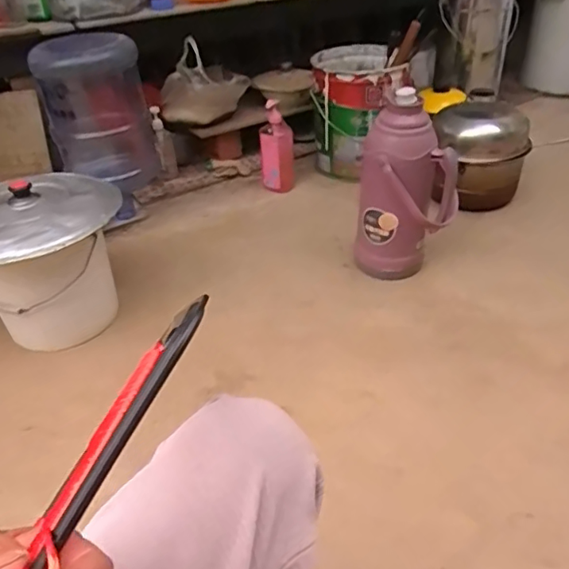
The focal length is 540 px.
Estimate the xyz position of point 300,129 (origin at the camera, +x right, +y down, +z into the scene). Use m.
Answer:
(0.057, -0.537, 1.890)

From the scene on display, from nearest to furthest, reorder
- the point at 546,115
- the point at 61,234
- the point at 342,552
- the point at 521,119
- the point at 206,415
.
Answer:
the point at 206,415 < the point at 342,552 < the point at 61,234 < the point at 521,119 < the point at 546,115

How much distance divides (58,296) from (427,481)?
724mm

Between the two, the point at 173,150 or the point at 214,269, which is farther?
the point at 173,150

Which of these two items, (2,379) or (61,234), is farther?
(2,379)

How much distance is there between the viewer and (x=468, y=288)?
4.123 feet

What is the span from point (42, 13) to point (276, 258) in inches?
36.66

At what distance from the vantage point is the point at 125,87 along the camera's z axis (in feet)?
4.41

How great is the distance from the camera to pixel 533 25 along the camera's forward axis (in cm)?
220.6

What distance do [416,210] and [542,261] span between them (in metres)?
0.42

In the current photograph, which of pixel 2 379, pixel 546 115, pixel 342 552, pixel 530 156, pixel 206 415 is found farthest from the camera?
pixel 546 115

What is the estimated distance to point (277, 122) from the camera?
1.53 meters

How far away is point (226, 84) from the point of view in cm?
164.7

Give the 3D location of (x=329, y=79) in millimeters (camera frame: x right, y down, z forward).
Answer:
(126, -576, 1533)

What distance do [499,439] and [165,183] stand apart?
122.6cm

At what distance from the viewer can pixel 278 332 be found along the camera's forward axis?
107.4cm

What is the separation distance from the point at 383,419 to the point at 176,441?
658mm

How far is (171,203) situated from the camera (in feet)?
5.34

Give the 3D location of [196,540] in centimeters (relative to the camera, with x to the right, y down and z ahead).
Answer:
(-5.0, 14.6, 31.0)

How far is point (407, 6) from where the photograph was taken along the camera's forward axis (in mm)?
1922

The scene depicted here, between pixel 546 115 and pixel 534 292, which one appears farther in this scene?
pixel 546 115

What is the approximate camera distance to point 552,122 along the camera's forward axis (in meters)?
1.93

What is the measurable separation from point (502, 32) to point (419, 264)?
3.808 feet
